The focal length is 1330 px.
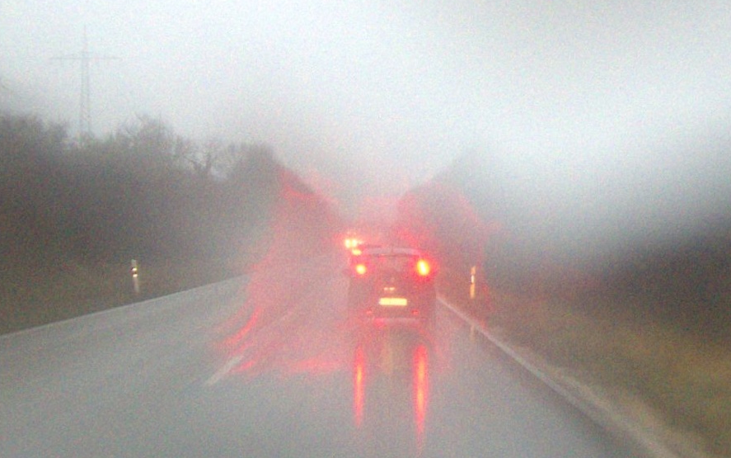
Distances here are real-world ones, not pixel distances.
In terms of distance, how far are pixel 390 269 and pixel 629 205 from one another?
11.9 metres

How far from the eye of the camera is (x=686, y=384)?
15.1 m

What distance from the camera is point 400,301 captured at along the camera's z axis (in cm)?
2394

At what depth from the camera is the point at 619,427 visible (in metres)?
11.2

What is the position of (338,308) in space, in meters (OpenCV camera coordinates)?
(-0.48, 1.36, 23.92)

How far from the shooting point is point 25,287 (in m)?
35.3

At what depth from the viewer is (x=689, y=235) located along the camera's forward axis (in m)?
30.2

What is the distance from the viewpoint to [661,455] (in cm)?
994

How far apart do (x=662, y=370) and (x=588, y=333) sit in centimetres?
628

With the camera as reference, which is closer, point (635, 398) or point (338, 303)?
point (635, 398)

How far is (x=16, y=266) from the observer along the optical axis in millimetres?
37590

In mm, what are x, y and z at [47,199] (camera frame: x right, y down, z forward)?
(-9770, -871, 41171)

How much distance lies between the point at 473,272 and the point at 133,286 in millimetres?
9328

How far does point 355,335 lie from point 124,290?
45.9ft

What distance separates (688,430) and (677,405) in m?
1.72

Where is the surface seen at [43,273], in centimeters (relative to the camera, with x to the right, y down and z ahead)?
(-924, 122, 3847)

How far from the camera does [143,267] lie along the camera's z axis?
36.5 metres

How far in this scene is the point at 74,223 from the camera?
4609cm

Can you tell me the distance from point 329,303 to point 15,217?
53.1 feet
